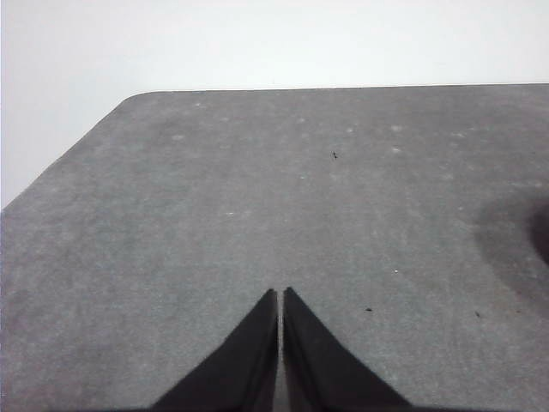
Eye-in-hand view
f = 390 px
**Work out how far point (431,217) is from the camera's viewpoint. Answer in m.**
Roughly 0.358 metres from the viewpoint.

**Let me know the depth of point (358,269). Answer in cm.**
Roughly 30.2 centimetres from the viewpoint.

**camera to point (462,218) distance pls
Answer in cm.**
Estimated at 35.7 centimetres.

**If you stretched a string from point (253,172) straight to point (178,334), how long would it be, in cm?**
It's about 22.4 centimetres.

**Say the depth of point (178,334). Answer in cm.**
Point (178,334) sits about 25.6 centimetres away.

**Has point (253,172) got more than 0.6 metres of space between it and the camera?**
no

